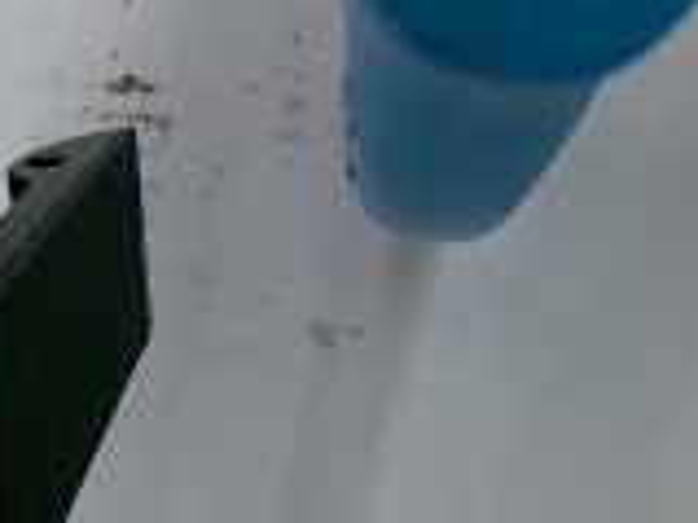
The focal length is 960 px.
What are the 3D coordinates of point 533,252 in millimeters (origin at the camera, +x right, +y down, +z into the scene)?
(58, -3, 298)

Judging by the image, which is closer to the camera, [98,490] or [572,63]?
[572,63]

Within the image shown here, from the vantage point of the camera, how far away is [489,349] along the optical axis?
0.974 feet

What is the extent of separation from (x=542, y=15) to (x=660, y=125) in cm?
22.1

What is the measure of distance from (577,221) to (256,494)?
12.9cm

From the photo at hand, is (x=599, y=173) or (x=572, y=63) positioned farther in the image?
(x=599, y=173)

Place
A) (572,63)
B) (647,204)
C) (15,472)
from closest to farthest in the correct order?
1. (15,472)
2. (572,63)
3. (647,204)

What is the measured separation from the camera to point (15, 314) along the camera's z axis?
7.7 centimetres

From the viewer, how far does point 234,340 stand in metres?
0.301

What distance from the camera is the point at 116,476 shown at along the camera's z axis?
30.0 cm

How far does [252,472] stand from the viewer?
0.298 metres

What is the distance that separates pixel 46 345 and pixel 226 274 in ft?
0.721

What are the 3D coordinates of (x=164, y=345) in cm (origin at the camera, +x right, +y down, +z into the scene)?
(-5.7, 2.5, 30.3)

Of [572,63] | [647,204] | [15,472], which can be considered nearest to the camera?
[15,472]

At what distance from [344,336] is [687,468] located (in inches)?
4.37

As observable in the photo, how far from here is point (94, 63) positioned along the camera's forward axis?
31.1 centimetres

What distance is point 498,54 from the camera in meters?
0.097

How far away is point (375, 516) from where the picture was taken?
0.967 feet

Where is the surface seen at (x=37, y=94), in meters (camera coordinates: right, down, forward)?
(-0.102, -0.055, 0.312)

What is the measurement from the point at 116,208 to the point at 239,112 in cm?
20.8

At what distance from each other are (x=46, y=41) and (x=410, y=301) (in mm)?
147

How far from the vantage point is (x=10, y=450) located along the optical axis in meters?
0.077
